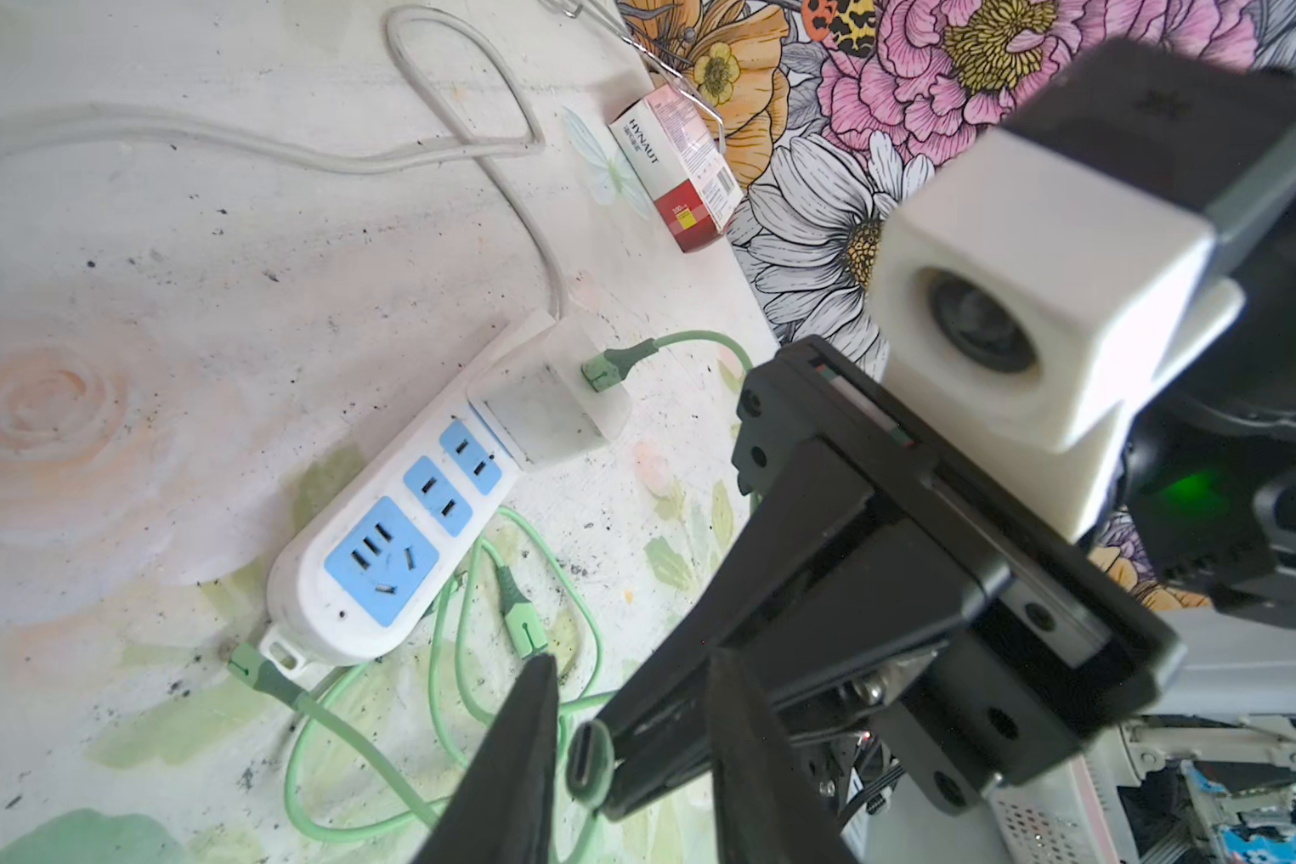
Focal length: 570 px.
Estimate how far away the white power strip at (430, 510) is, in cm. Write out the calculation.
Actual size ~ 5.3 cm
Endpoints: (376, 456), (468, 548)
Apparent size = sqrt((468 - 376)**2 + (548 - 456)**2) = 130 px
Depth = focal length * actual size / apparent size = 570 * 5.3 / 130 = 23.2 cm
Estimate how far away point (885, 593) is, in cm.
11.6
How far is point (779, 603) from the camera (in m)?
0.123
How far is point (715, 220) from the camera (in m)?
0.537
